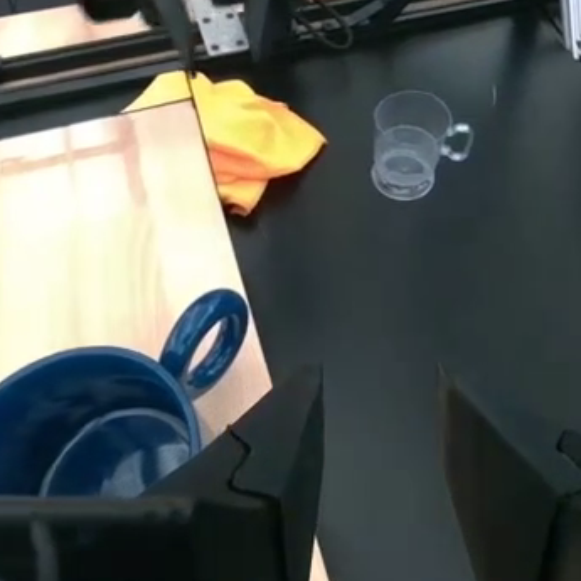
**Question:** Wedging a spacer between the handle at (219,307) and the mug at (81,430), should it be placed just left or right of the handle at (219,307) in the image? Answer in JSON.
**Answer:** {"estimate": "left"}

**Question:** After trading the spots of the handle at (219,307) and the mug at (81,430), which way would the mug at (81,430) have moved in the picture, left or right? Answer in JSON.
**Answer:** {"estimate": "right"}

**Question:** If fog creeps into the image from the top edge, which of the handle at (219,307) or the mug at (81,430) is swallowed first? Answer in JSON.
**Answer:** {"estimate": "the handle"}

